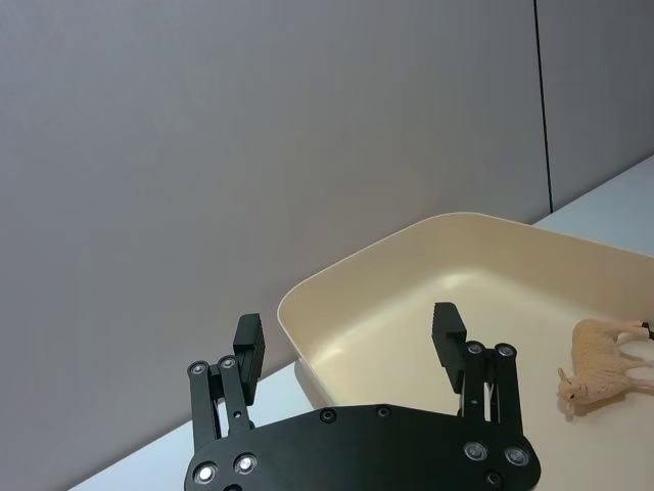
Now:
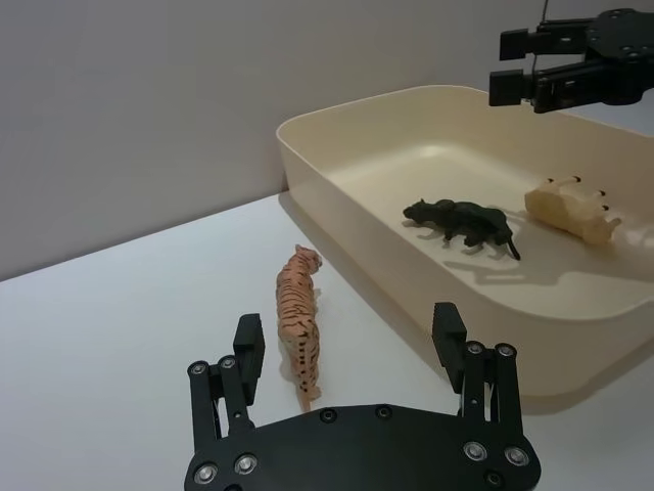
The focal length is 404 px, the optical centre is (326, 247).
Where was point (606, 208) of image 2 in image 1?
out of view
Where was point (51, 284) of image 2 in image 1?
out of view
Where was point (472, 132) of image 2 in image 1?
[494, 255]
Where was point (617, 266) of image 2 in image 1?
out of view
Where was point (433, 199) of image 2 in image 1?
hidden
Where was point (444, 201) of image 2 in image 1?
hidden
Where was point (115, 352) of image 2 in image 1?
out of view
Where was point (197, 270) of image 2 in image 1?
out of view
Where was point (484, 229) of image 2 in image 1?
hidden
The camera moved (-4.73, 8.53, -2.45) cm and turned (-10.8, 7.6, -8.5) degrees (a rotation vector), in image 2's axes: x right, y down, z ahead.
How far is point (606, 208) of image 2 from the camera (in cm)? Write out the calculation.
Same point in image 1: out of view, so can't triangulate
Depth ≈ 35.3 cm
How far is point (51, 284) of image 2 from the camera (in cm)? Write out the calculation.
Same point in image 1: out of view, so can't triangulate
Depth ≈ 31.1 cm
